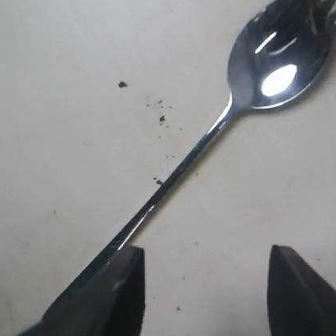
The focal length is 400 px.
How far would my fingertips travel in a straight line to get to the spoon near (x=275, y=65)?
About 10.2 cm
